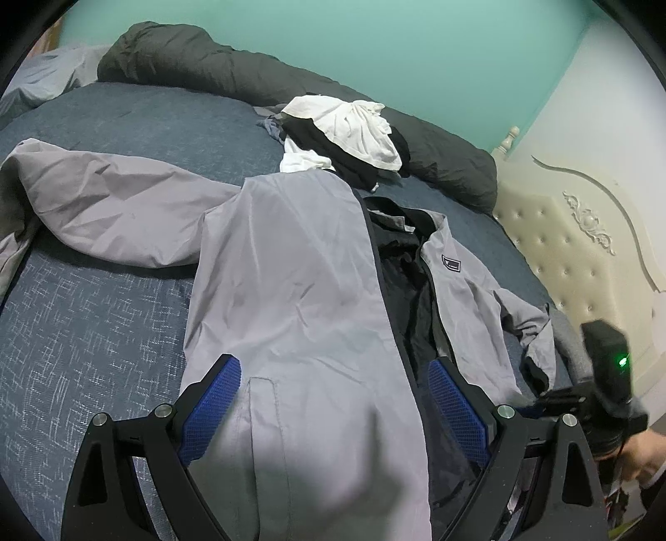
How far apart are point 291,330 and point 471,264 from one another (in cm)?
46.3

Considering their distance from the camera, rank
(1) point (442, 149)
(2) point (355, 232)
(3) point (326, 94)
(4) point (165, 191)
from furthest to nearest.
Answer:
(1) point (442, 149) > (3) point (326, 94) > (2) point (355, 232) > (4) point (165, 191)

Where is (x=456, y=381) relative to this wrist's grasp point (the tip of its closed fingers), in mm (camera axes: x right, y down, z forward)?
(49, 5, -42)

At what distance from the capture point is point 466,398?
0.077 metres

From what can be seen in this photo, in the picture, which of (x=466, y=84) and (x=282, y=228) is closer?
(x=282, y=228)

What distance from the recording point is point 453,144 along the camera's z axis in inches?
37.57

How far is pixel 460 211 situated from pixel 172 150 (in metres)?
1.001

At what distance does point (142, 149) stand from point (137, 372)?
37.2 centimetres

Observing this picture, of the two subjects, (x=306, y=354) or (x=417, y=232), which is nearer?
(x=306, y=354)

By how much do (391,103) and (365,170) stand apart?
2.207 ft

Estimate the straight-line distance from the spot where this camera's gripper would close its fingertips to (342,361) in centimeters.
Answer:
9.6

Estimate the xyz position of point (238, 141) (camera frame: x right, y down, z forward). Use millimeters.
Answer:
(-198, -290, 451)

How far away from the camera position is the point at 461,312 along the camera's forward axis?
38.5 centimetres

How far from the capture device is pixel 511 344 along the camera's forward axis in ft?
1.444

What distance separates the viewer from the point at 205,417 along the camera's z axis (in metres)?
0.078

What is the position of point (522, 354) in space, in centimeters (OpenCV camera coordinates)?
(42.0, 16.3, 44.0)

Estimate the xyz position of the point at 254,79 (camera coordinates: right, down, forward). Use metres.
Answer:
(-0.259, -0.659, 0.617)

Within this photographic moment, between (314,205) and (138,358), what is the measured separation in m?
0.237

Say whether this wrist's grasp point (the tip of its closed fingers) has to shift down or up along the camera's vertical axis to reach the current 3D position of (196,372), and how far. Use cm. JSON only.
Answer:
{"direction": "down", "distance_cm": 3.0}

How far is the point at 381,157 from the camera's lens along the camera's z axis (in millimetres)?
615

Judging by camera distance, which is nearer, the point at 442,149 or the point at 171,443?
the point at 171,443

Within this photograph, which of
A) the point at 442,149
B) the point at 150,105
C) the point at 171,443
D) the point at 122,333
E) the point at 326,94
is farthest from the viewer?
the point at 442,149

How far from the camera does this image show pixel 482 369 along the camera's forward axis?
31.6 cm

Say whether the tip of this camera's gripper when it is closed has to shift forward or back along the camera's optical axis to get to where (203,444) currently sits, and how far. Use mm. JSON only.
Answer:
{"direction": "back", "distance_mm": 58}

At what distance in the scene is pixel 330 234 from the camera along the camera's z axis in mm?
281

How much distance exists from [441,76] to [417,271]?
111.3 centimetres

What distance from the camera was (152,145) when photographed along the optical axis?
0.315 m
